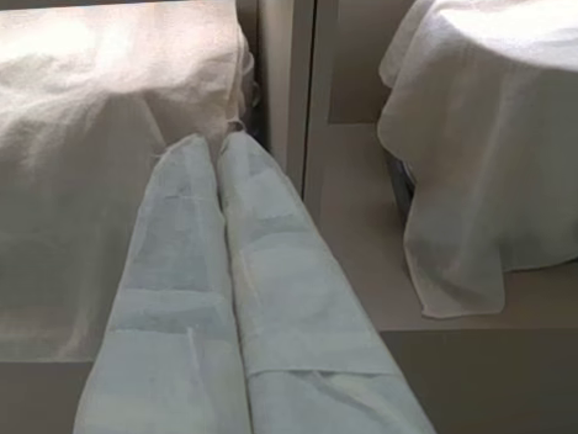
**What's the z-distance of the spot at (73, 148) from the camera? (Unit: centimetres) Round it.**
Around 79 cm.

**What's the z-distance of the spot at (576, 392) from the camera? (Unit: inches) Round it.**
Around 39 in.

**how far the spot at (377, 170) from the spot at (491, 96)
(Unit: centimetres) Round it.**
Around 23 cm.

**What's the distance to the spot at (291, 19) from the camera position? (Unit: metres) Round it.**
Around 0.61 m.

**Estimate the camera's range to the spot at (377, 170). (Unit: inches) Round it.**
Around 41 in.

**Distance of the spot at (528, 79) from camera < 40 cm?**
Nope.

